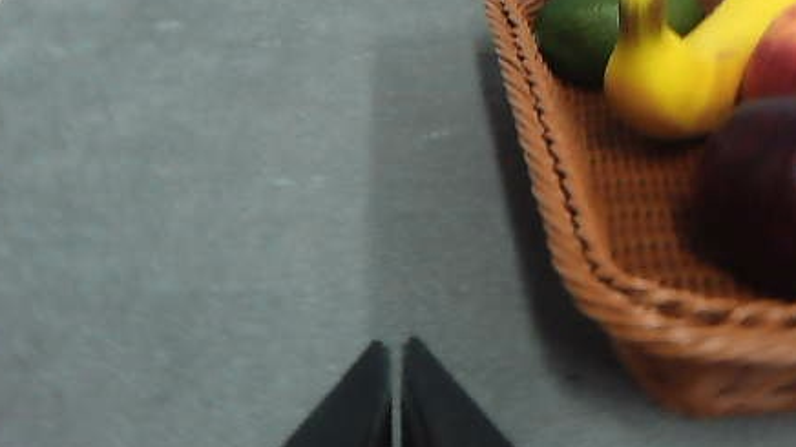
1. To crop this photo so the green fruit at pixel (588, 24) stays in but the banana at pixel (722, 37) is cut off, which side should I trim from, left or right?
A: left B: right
B
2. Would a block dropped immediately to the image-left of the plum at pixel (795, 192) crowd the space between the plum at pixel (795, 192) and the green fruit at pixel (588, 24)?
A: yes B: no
A
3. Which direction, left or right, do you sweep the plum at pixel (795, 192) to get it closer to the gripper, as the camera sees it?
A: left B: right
A
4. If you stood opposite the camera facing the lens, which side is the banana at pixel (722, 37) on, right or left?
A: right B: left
B
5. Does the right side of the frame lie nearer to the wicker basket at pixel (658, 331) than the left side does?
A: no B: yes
B
